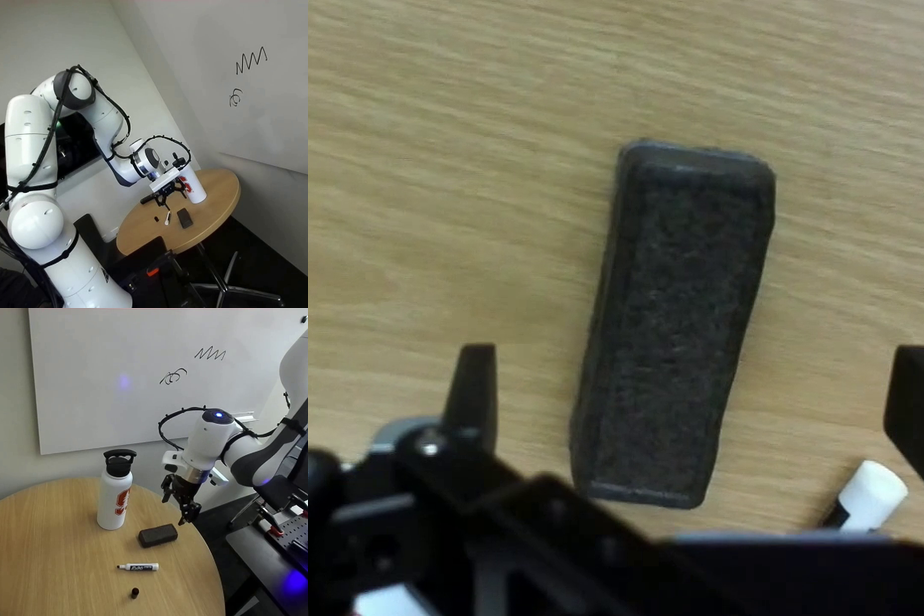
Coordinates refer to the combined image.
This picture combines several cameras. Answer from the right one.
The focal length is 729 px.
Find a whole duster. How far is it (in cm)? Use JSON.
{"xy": [670, 328], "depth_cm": 24.6}
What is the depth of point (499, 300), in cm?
27.0
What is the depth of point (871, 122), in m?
0.240
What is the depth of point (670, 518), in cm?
30.0
